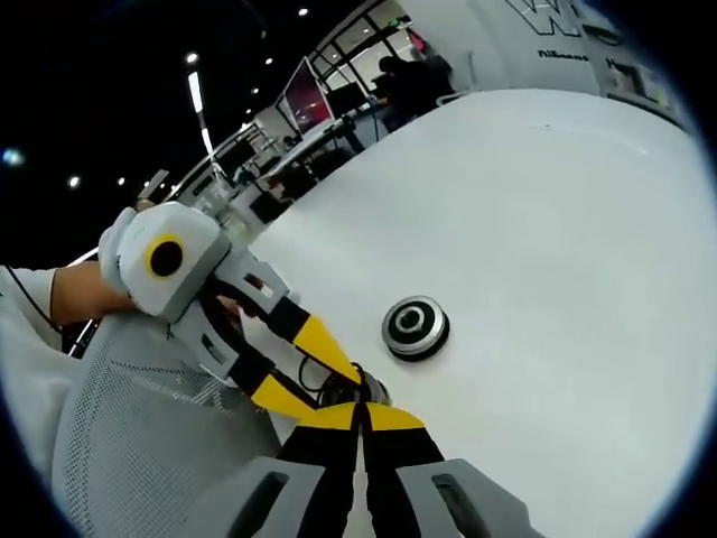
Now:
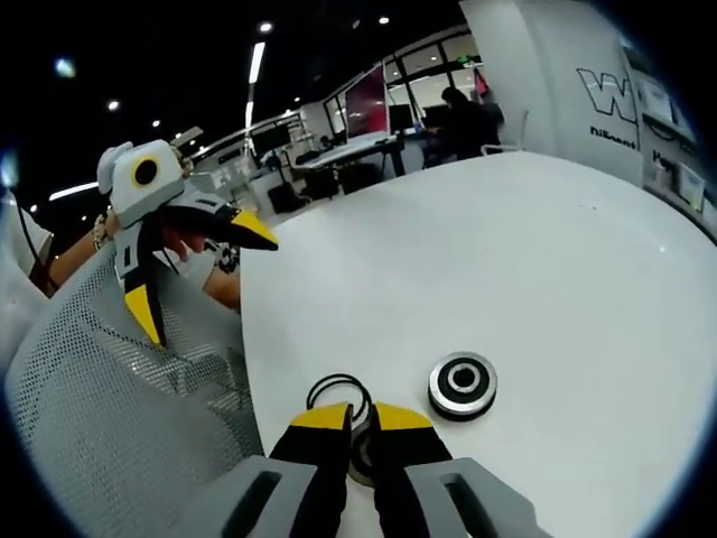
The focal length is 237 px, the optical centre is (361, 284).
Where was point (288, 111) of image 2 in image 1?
[244, 125]
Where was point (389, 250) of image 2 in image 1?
[350, 228]
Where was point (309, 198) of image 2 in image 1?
[291, 199]
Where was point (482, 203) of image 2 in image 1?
[432, 156]
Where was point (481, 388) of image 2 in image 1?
[427, 325]
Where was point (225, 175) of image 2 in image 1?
[205, 204]
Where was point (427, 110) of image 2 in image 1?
[375, 81]
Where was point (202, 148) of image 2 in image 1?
[173, 187]
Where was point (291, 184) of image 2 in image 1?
[270, 191]
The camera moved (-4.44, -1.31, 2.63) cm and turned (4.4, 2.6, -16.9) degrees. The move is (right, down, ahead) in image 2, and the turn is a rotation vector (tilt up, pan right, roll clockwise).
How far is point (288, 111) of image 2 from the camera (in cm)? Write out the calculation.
Same point in image 1: (244, 125)
Lens distortion: too large to triangulate
Depth by eye ≈ 367.0 cm
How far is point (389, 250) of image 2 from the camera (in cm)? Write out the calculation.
Same point in image 1: (350, 228)
Lens distortion: small
Without the rotation = (350, 228) rotated by (-4.4, -2.6, 16.9) degrees = (354, 244)
Disparity in x = 354 - 389 = -35 px
Pixels from centre = 354 - 361 = -7 px
Depth = (focal length · move right - pixels from centre · move ahead) / disparity = (237 · (-4.44) - (-7) · 2.63) / (-35) = (-1052.28 - (-18.41)) / (-35) = -1033.87 / (-35) = 29.5 cm
